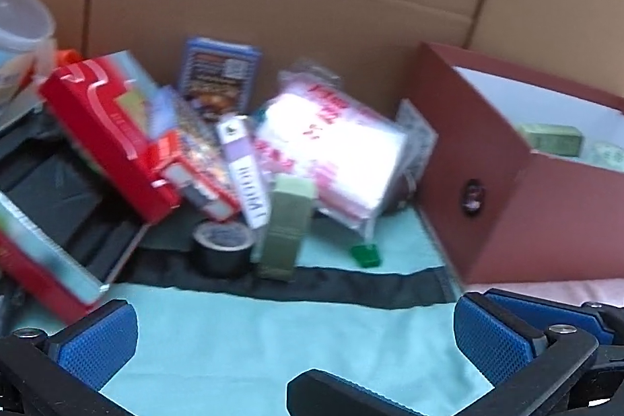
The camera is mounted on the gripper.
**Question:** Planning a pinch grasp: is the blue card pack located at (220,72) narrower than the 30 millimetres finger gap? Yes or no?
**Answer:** no

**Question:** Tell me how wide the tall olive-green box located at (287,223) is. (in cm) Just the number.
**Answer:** 2.3

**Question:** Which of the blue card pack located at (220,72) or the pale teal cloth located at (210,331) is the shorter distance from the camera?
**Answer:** pale teal cloth

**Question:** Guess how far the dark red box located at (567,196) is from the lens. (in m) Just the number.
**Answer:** 0.290

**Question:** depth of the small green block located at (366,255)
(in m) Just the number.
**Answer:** 0.331

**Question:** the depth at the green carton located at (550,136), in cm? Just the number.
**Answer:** 40.2

